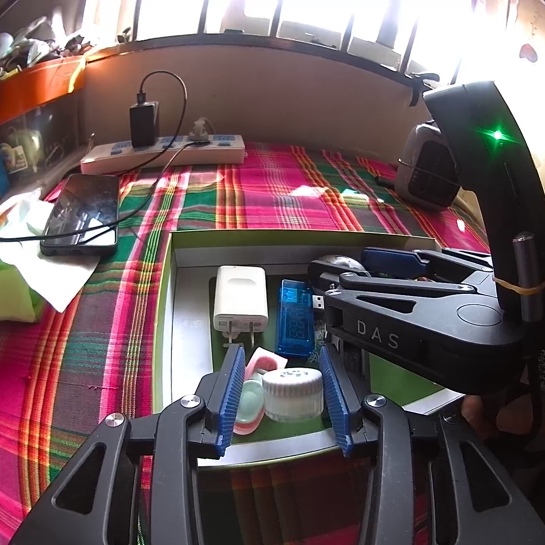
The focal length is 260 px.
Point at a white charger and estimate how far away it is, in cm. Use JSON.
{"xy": [240, 307], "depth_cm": 15.1}
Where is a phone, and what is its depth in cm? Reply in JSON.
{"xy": [86, 201], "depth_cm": 20.4}
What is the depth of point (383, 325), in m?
0.088
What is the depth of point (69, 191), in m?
0.199
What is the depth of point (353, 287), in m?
0.122
